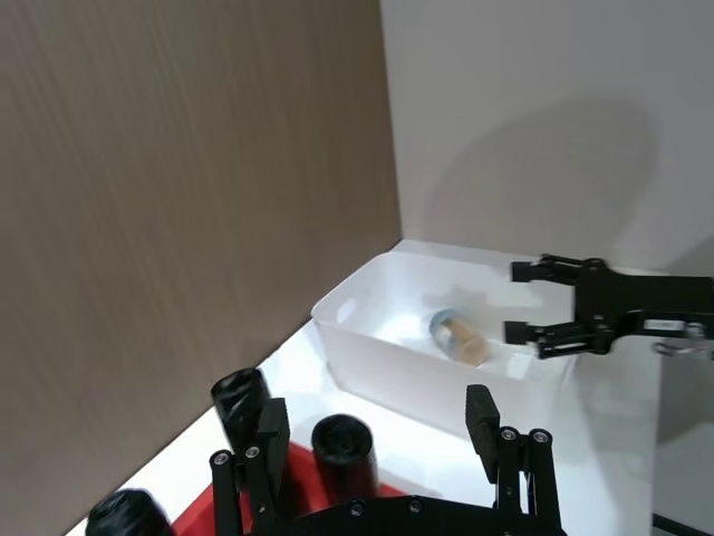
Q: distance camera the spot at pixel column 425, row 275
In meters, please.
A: 0.653 meters
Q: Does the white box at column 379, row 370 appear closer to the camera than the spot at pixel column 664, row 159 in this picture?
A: yes
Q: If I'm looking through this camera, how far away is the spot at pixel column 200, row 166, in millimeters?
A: 523 millimeters
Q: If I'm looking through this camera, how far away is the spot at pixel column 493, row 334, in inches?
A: 24.6 inches
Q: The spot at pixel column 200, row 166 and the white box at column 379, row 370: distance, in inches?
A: 12.6 inches
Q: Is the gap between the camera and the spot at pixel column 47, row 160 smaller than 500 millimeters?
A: yes
